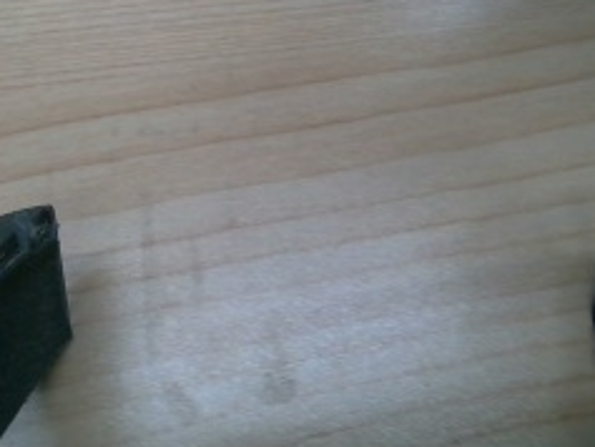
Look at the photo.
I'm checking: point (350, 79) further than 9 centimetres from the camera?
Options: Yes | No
Yes
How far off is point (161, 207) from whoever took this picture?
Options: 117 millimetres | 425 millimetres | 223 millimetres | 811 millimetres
117 millimetres
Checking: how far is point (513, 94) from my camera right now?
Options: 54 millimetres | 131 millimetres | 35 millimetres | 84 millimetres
131 millimetres
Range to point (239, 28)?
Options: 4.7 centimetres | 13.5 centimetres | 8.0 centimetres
13.5 centimetres
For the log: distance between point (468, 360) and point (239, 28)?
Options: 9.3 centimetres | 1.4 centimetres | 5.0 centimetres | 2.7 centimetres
9.3 centimetres
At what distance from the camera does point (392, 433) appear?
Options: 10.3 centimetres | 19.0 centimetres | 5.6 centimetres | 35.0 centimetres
10.3 centimetres
